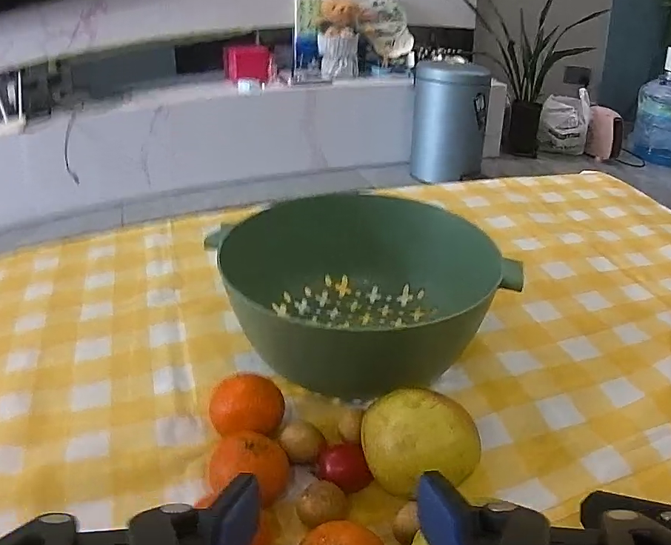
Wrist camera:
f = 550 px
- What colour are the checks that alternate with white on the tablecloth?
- The checks that alternate with white are yellow.
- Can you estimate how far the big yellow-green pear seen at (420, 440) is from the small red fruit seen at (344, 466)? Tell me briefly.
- Close to 5 centimetres.
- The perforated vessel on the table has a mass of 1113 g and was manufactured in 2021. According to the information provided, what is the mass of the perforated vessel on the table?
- 1113 g
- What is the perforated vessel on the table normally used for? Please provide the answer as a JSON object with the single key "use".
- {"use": "rinsing and draining food"}
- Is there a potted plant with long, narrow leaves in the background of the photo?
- Yes, a potted plant with long, narrow leaves is visible in the background.
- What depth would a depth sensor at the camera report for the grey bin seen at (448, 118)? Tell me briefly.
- 169 centimetres or so.
